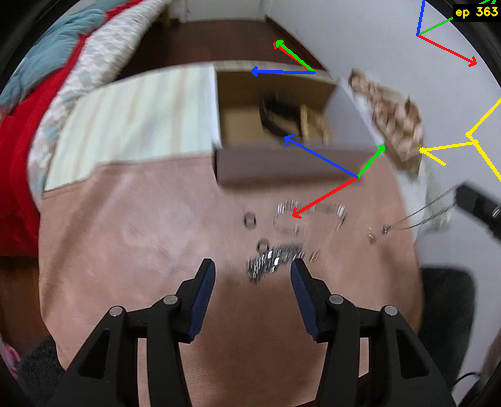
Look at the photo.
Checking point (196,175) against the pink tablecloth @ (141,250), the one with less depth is the pink tablecloth @ (141,250).
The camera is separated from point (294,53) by 109.9 centimetres.
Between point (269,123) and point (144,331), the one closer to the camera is point (144,331).
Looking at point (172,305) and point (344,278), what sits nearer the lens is point (172,305).
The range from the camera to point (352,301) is 18.8 centimetres.
